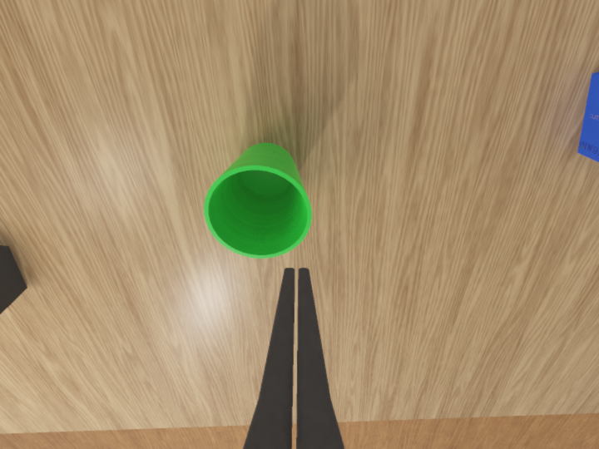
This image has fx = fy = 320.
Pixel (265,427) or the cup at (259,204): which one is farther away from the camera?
The cup at (259,204).
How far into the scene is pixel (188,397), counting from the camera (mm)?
472 mm.
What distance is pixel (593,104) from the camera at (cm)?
24.5 cm.
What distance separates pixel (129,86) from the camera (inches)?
9.5 in.
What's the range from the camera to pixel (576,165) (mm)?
281 mm.
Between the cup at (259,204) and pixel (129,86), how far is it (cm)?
13.4 cm.
